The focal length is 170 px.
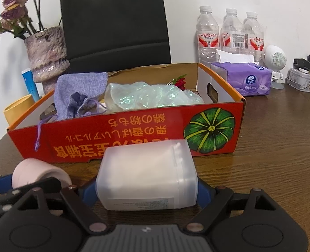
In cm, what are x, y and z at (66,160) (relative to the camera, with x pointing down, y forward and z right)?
(4.7, 20.3, -12.2)

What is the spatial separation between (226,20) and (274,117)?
0.304 metres

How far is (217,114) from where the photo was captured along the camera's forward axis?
161 millimetres

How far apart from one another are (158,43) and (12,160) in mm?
387

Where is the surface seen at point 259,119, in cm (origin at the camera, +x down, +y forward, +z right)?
(-1.5, 25.5, 18.8)

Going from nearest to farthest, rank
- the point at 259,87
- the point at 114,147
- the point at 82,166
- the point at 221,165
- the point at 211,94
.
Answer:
the point at 114,147
the point at 221,165
the point at 82,166
the point at 211,94
the point at 259,87

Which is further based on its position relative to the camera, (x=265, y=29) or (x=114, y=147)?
(x=265, y=29)

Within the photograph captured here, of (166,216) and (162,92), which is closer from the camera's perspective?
(166,216)

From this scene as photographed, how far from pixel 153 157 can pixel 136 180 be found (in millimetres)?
24

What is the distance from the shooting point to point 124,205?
11.1cm

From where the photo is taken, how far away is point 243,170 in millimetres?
167

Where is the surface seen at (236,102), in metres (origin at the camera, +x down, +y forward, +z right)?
(-0.025, 0.154, 0.084)

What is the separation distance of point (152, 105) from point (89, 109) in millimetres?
94

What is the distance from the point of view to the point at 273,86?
1.312ft

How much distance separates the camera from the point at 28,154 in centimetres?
20.1

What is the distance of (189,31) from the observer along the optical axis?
0.415 metres

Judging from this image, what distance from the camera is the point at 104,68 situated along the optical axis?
0.366m

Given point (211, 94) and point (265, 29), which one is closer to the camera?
point (211, 94)

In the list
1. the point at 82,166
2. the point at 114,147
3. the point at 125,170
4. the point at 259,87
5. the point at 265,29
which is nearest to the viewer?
the point at 125,170

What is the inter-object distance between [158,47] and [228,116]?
247 millimetres

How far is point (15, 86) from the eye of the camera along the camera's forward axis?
0.511 m

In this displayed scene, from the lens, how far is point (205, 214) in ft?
0.202
